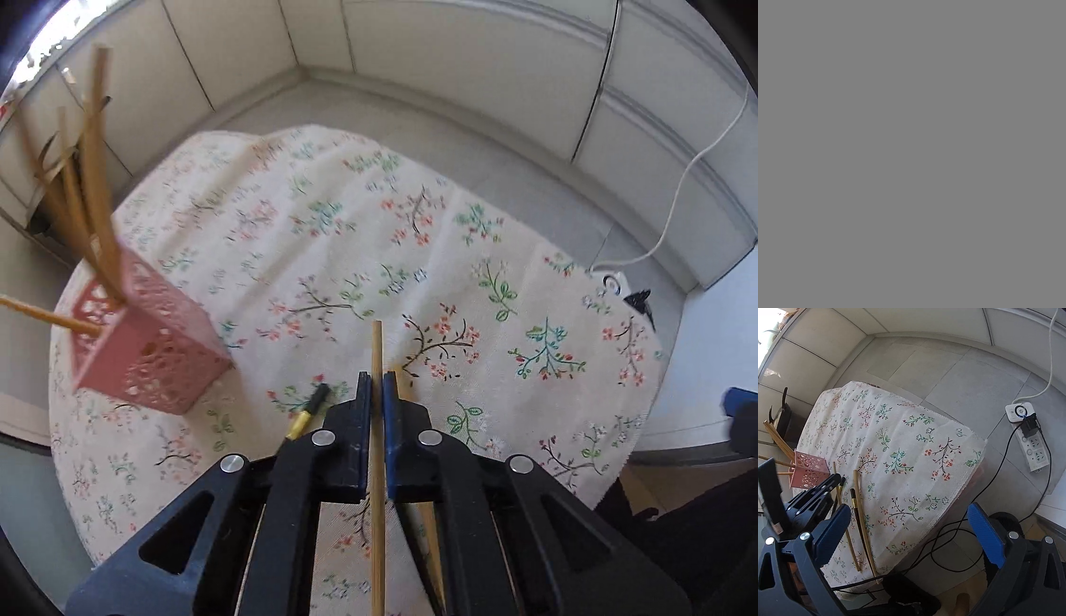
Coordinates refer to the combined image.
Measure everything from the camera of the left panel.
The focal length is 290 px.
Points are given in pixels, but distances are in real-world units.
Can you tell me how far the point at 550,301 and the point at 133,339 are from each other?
0.848 ft

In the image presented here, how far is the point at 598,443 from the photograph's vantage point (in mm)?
137

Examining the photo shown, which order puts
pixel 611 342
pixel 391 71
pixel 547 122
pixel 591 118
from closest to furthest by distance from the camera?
pixel 611 342 < pixel 591 118 < pixel 547 122 < pixel 391 71

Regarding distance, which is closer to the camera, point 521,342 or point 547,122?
point 521,342

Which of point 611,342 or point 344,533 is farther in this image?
point 611,342

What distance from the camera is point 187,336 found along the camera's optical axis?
0.145 metres

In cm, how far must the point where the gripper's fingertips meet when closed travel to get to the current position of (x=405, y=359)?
5.0

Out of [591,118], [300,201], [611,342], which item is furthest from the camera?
[591,118]

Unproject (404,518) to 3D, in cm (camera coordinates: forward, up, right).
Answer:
(13.8, -12.2, 1.5)

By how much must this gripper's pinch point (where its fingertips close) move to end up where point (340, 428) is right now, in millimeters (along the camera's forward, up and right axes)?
(-44, -3, -12)

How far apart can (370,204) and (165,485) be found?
0.956 ft

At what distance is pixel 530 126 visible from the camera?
487 millimetres

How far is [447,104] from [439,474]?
84.7 centimetres

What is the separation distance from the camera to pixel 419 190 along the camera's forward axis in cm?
23.2

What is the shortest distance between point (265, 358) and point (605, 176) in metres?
0.668

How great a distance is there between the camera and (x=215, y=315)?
209mm

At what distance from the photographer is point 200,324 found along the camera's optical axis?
178 millimetres

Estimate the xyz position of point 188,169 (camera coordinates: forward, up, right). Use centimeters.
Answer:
(30.1, 18.9, -26.0)

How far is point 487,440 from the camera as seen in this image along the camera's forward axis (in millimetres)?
152

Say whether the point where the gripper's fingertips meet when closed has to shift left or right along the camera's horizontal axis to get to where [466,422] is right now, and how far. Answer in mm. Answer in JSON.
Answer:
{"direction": "right", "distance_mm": 52}

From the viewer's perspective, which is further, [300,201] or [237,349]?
[300,201]

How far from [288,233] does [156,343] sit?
0.140m

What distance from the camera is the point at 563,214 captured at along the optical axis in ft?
1.714

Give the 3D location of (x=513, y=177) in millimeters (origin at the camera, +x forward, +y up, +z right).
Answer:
(576, 306, 311)

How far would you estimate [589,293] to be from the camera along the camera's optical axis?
0.177m

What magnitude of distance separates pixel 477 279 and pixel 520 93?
548 mm

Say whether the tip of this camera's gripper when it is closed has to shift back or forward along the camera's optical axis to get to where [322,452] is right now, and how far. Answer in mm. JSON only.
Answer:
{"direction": "back", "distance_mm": 56}
